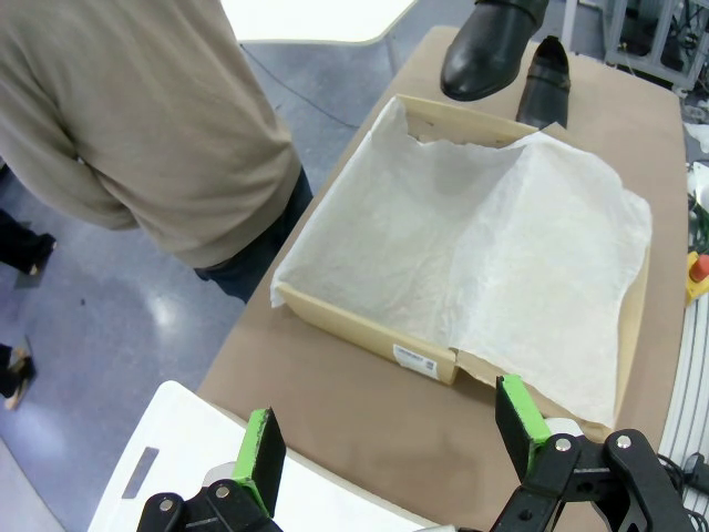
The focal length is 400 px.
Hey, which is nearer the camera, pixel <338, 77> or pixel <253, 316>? pixel <253, 316>
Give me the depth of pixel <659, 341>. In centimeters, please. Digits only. 43.1
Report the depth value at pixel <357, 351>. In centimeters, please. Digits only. 50.9
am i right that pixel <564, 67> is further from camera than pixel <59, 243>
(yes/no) No
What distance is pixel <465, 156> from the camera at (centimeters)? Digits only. 58.1
